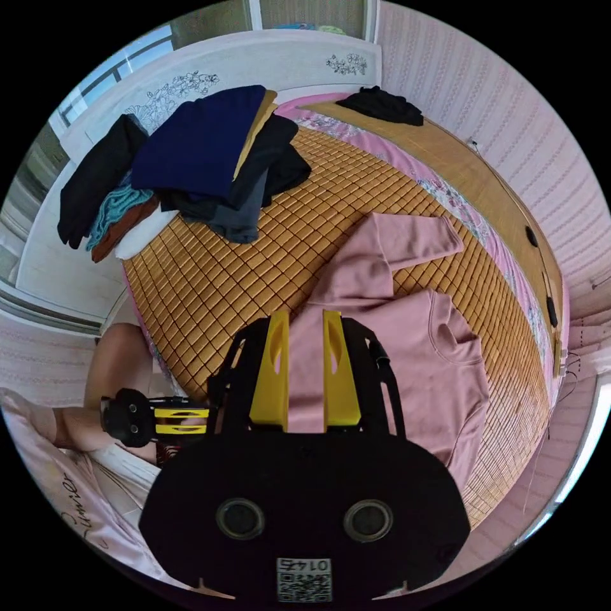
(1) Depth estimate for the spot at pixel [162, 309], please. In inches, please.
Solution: 13.4in
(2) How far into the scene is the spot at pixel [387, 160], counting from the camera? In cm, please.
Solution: 44.7cm
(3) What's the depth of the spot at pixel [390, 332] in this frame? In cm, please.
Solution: 32.6cm
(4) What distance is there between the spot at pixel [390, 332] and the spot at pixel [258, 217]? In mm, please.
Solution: 369mm
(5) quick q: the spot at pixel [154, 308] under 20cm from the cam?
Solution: no
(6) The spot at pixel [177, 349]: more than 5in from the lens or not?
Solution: yes
